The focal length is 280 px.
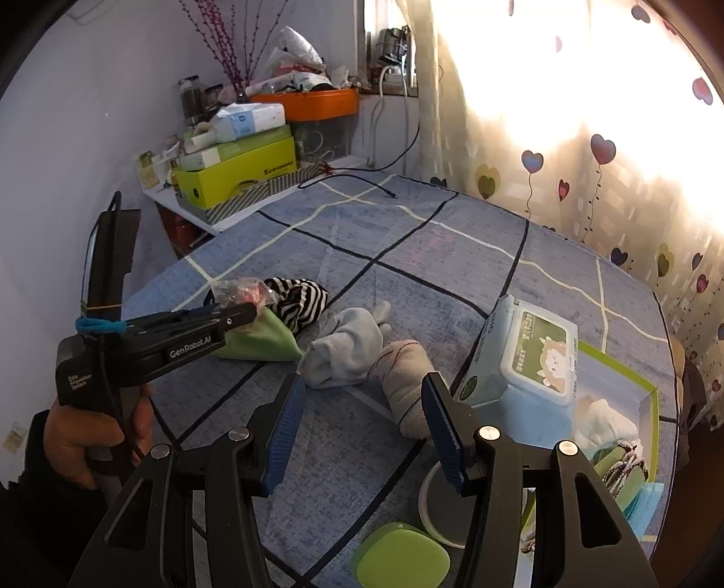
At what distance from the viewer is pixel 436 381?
10.8 cm

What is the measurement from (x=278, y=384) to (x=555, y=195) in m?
0.60

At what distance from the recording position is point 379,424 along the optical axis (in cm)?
21.8

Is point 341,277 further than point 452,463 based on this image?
Yes

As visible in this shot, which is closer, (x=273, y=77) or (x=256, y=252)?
(x=256, y=252)

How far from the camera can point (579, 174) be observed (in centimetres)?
40.4

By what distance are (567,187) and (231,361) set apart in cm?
66.9

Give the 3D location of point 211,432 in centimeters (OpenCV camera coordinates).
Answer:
(-13.5, 11.3, 20.6)

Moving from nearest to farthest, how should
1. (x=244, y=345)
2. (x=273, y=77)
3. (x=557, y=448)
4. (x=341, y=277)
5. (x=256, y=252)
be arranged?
(x=557, y=448) < (x=244, y=345) < (x=341, y=277) < (x=256, y=252) < (x=273, y=77)

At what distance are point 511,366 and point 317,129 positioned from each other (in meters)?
0.72

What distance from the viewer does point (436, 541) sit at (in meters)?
0.12

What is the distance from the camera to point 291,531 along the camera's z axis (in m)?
0.15

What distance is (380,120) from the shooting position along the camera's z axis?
2.084 ft

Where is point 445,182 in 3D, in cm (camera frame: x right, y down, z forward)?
(18.7, -27.6, 55.1)

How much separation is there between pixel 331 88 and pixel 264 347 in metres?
0.64

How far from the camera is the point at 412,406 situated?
190 millimetres

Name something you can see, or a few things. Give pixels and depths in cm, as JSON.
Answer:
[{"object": "grey sock", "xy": [348, 348], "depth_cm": 22.4}, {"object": "wipes pack", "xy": [520, 362], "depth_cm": 17.6}]

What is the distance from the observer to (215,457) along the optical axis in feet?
0.21
